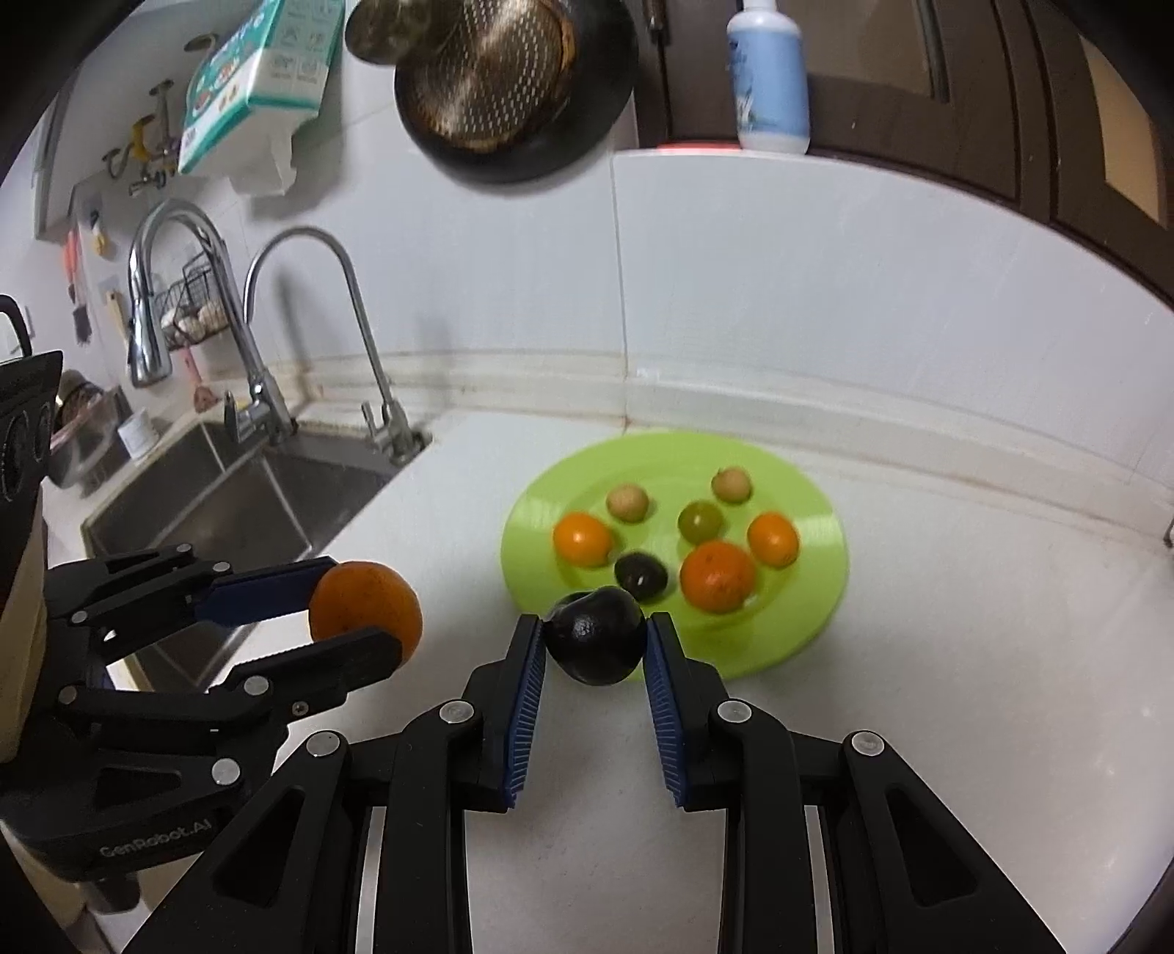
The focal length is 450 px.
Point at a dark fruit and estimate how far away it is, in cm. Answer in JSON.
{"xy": [596, 637], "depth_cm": 10.6}
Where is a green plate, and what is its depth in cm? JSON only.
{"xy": [674, 465], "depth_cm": 34.0}
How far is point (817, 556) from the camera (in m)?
0.250
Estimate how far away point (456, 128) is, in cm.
25.5
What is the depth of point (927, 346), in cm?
27.5
